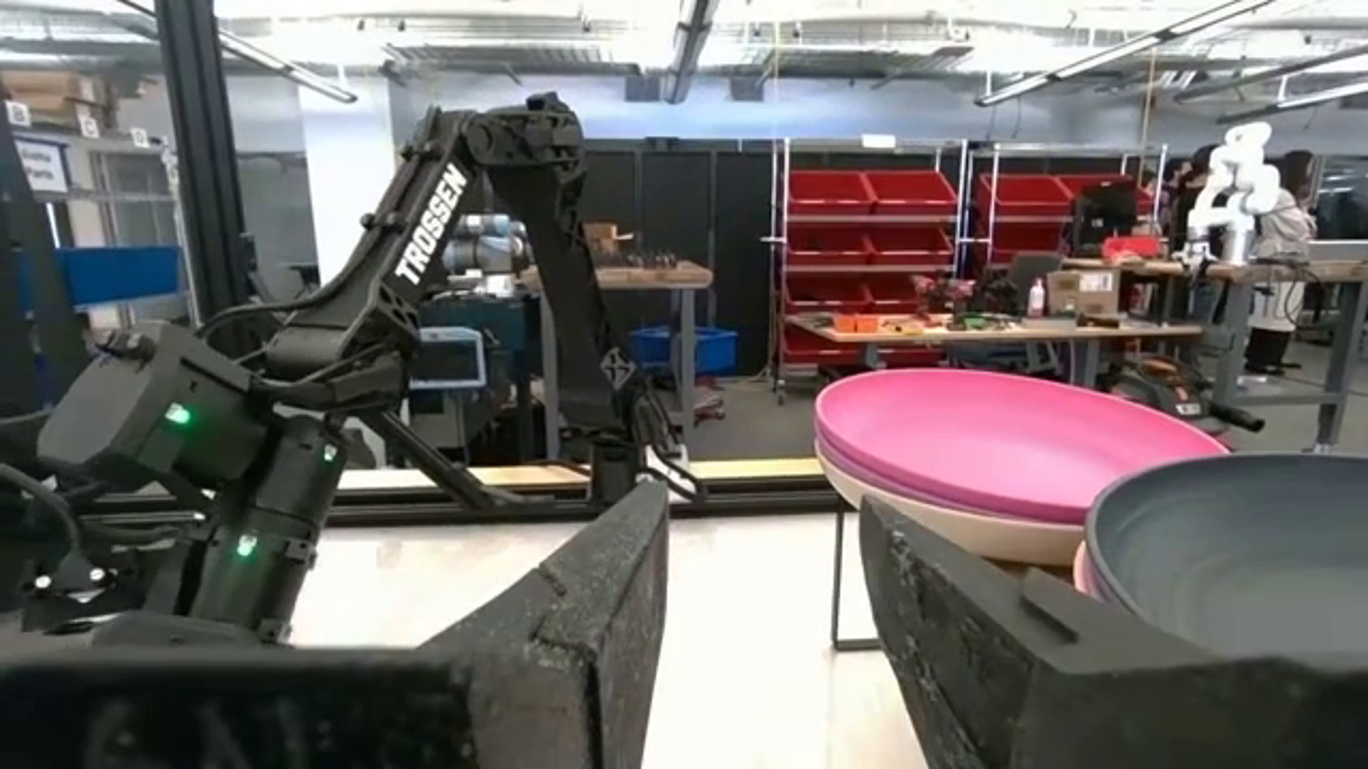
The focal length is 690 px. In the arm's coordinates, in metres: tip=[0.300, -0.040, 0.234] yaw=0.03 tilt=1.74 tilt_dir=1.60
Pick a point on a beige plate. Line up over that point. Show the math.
Beige plate: pixel (941, 513)
Spot straight below the gripper: below the image
Offset right in the image ≈ 0.095 m
Offset up in the image ≈ 0.174 m
Image right, in the arm's axes = (cos(yaw), sin(yaw)) = (cos(0.03), sin(0.03)) = (1.000, 0.030)
Image up, in the arm's axes = (-sin(yaw), cos(yaw)) = (-0.030, 1.000)
Move = offset right × image right + offset up × image up = 0.095 × (1.000, 0.030) + 0.174 × (-0.030, 1.000) = (0.090, 0.177) m
Goal = tip + move = (0.300, -0.040) + (0.090, 0.177) = (0.390, 0.137) m
Length of the move = √(0.090² + 0.177²) = 0.199 m
Lined up before moving (within 0.02 m)? 0.199 ≥ 0.02, so no
